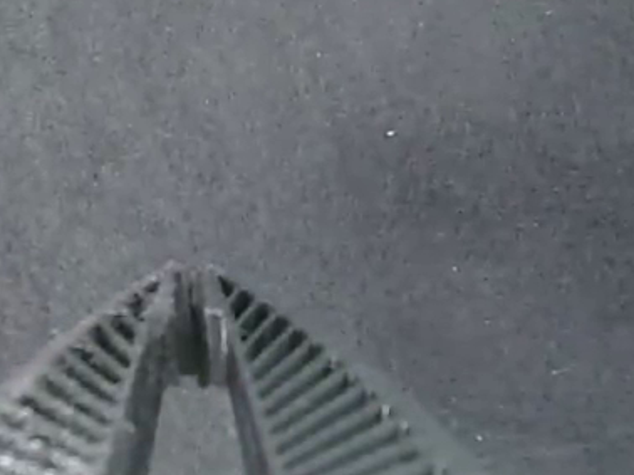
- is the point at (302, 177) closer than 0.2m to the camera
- Yes
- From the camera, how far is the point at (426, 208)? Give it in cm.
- That's 16.7cm.
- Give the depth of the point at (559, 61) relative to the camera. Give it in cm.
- Somewhere near 16.7cm.
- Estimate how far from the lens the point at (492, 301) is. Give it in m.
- Around 0.166m.
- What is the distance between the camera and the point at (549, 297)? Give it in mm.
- Estimated at 166mm.
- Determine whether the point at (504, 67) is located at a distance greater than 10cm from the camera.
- Yes
